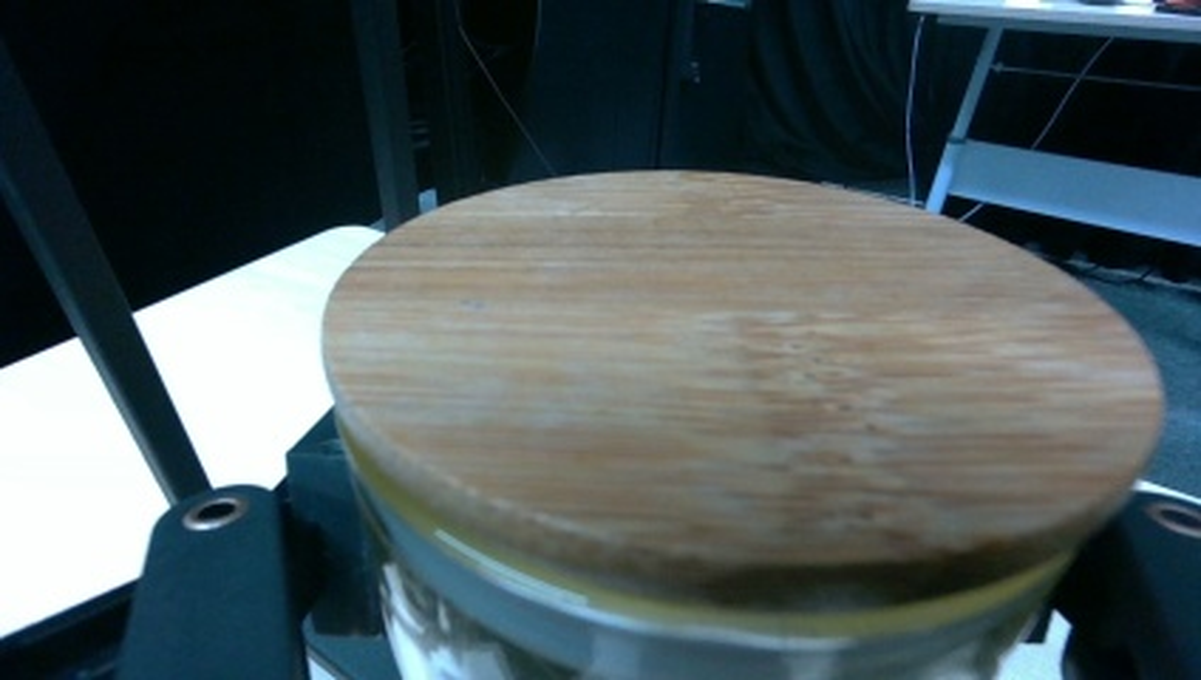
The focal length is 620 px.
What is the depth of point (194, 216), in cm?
115.5
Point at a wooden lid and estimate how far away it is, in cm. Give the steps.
Position in the image: (749, 389)
Edge pixels: (328, 351), (1157, 427)
Size in pixels = √((1157 - 328)² + (427 - 351)²) = 832 px
Physical size ≈ 8.5 cm
Distance from the camera = focal length × physical size / size in pixels = 620 × 8.5 / 832 = 6.3 cm
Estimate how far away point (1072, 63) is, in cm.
145.6
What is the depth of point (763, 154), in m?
2.086
